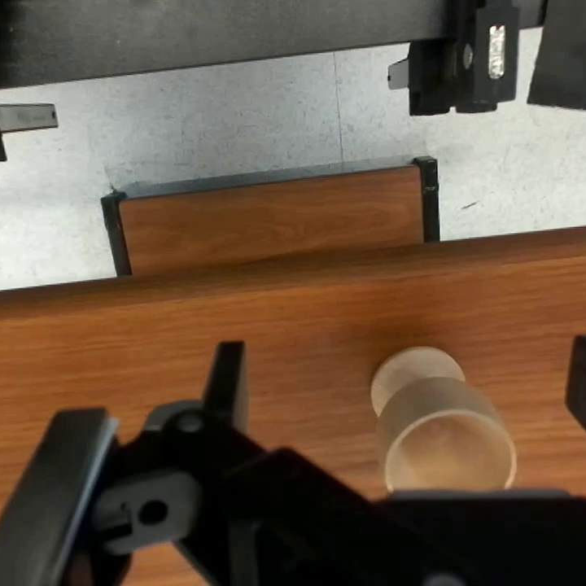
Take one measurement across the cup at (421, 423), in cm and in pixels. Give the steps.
Physical size ≈ 4.3 cm
Edge pixels: (376, 431), (497, 412)
Apparent size = √((497 − 376)² + (431 − 412)²) = 122 px
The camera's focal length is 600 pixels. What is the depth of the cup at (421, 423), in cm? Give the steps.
Depth = focal length × physical size ÷ apparent size = 600 × 4.3 ÷ 122 = 21.1 cm
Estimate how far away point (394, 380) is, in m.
0.240
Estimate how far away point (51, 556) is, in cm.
8.1
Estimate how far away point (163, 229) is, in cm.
103.3
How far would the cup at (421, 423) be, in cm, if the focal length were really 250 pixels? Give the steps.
Depth = focal length × physical size ÷ apparent size = 250 × 4.3 ÷ 122 = 8.8 cm
